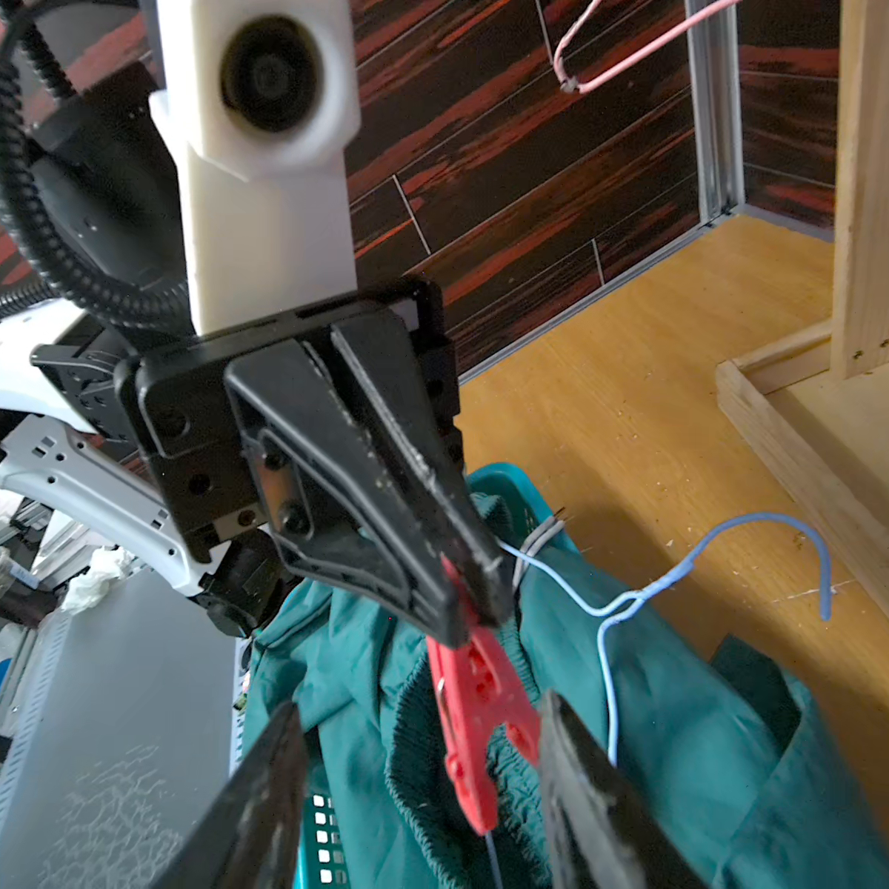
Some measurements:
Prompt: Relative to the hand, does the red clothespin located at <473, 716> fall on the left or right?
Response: Right.

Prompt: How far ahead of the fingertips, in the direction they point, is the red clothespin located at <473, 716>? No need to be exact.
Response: Roughly 10mm.

